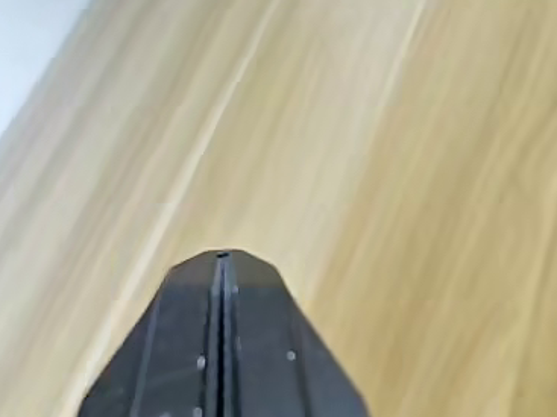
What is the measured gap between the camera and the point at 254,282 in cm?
7.5

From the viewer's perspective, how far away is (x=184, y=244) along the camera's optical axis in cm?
23.8

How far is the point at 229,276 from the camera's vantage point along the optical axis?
7.7 cm

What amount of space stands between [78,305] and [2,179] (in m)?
0.301

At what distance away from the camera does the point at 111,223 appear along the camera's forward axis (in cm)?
29.4

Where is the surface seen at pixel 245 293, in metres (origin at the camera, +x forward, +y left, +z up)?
(0.072, 0.005, -0.013)

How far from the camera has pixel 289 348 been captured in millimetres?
64

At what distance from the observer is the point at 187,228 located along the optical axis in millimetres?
243

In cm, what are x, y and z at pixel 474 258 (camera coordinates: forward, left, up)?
(15.2, -6.0, -1.6)

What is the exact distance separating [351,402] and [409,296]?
0.104m

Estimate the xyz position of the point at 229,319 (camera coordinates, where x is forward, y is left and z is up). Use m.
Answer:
(0.069, 0.007, -0.017)

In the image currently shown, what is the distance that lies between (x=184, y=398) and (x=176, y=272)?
0.084ft

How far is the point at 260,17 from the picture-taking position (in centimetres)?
31.5

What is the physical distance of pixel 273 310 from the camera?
2.73 inches

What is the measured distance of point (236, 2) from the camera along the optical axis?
1.145 ft

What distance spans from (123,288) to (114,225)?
0.058 metres
